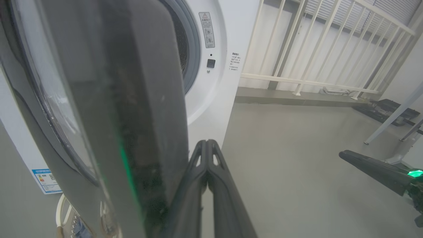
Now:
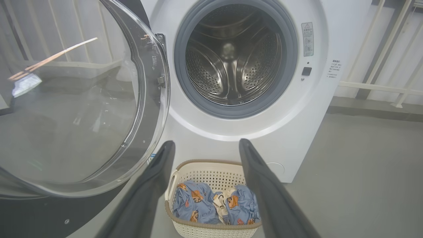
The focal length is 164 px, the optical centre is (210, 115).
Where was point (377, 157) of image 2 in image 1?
[283, 136]
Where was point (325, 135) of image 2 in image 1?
[244, 123]
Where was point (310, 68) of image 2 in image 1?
[213, 61]
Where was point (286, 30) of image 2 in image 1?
[184, 19]
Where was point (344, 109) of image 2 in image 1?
[259, 99]
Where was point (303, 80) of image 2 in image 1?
[209, 72]
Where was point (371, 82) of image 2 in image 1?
[277, 75]
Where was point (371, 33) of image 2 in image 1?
[275, 33]
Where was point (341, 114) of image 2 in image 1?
[257, 103]
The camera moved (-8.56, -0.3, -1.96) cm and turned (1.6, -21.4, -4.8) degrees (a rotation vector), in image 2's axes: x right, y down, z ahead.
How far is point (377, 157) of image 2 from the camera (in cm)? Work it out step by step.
In image 1: (283, 136)
Lens distortion: too large to triangulate
Depth by eye ~ 83.3 cm
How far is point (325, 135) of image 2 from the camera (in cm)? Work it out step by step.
In image 1: (244, 123)
Lens distortion: small
Corrected for the turn = (244, 123) rotated by (-1.6, 21.4, 4.8) degrees = (316, 136)
Shift in x = 316 - 325 = -9 px, too small to triangulate
Depth by eye ~ 99.2 cm
